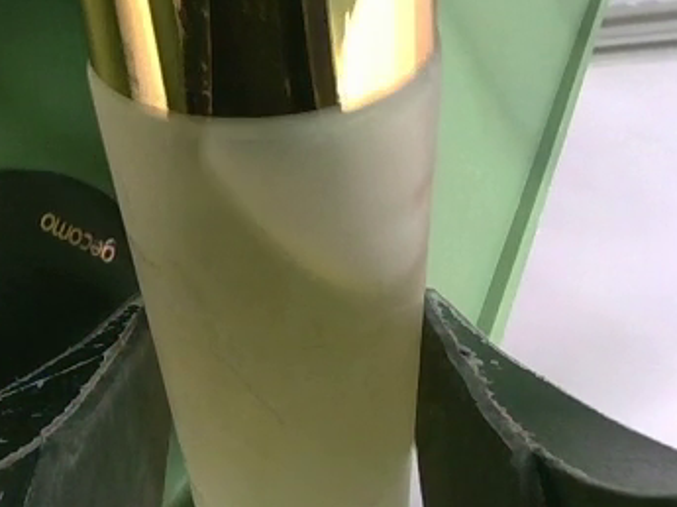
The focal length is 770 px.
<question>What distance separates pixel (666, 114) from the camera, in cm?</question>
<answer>56.1 centimetres</answer>
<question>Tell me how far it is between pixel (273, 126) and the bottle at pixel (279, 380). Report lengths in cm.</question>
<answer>4.0 centimetres</answer>
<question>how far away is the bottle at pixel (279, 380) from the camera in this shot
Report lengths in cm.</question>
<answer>10.9 centimetres</answer>
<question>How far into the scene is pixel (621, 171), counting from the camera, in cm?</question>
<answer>56.0 centimetres</answer>
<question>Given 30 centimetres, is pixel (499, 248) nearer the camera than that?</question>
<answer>yes</answer>
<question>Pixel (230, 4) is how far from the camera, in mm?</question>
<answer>76 millimetres</answer>
